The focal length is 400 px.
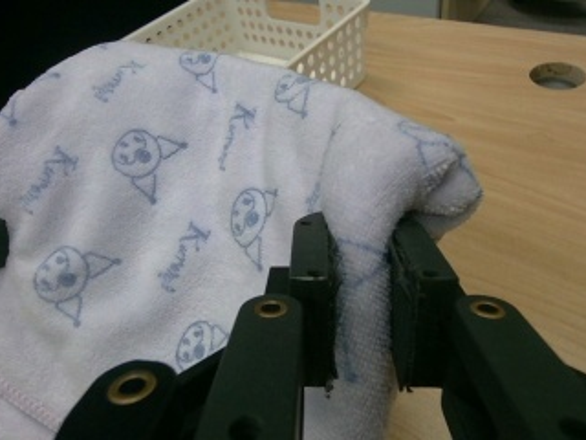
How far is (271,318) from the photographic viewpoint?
6.8 centimetres

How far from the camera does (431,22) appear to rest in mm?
485

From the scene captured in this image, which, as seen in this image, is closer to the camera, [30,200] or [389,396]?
[389,396]

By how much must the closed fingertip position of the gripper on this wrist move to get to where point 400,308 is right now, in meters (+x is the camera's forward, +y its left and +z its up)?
(-0.029, -0.006, -0.012)

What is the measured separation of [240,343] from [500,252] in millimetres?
247

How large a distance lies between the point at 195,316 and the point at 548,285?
0.717ft

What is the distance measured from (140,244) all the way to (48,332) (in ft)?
0.14

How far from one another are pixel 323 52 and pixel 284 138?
0.24 metres

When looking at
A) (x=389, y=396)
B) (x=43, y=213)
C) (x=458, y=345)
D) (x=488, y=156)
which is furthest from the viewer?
(x=488, y=156)

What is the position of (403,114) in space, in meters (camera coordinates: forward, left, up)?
(0.376, -0.107, 0.101)

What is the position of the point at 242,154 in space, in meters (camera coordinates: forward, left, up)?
(0.142, 0.017, 0.023)

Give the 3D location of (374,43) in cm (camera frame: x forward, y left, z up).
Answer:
(47.8, -10.0, 21.6)

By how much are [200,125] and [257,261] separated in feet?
0.22

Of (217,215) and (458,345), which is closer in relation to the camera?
(458,345)

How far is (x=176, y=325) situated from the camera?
0.13 meters

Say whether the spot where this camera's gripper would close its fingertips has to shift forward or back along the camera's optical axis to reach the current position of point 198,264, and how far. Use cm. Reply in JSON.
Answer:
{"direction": "forward", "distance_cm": 2.4}

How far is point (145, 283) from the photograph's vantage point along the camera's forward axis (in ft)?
0.46

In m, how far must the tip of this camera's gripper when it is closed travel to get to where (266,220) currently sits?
0.03

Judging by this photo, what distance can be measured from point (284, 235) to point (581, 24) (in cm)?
183.9

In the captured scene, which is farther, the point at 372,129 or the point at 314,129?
the point at 314,129

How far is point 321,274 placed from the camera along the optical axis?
0.250 ft

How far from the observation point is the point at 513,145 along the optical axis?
32.0cm

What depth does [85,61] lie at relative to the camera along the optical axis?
6.91 inches

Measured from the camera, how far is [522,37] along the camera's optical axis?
1.392 ft

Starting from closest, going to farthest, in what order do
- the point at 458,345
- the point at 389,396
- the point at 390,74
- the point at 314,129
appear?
1. the point at 458,345
2. the point at 389,396
3. the point at 314,129
4. the point at 390,74

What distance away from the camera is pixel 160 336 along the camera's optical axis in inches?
5.22

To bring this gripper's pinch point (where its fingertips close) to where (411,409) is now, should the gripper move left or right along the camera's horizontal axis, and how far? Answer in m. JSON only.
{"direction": "right", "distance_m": 0.047}
